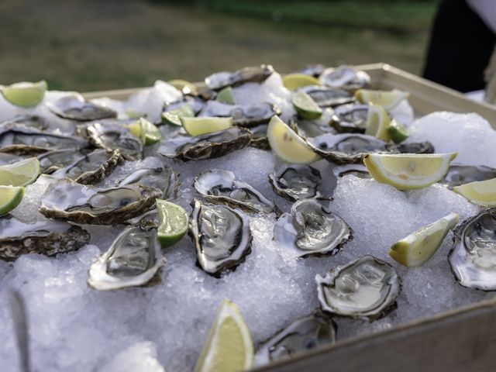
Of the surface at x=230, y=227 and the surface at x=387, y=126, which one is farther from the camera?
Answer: The surface at x=387, y=126
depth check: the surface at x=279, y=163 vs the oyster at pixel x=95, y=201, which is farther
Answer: The surface at x=279, y=163
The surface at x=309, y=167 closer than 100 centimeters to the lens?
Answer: Yep
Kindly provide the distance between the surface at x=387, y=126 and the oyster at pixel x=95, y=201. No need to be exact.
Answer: 33 centimeters
